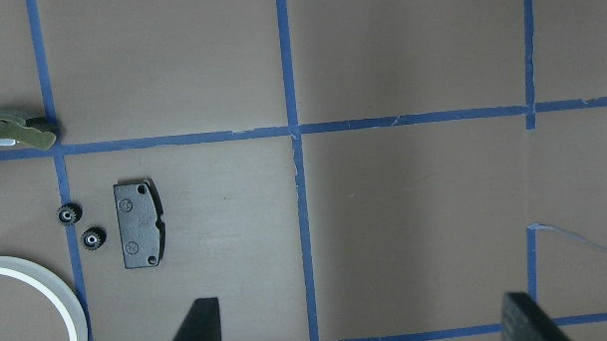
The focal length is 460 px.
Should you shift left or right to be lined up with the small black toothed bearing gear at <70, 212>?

left

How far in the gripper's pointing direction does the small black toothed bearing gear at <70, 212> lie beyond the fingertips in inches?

11.7

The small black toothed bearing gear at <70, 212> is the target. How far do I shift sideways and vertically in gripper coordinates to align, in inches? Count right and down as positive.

(-10.5, 2.0)

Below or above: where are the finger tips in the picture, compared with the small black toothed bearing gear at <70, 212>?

below

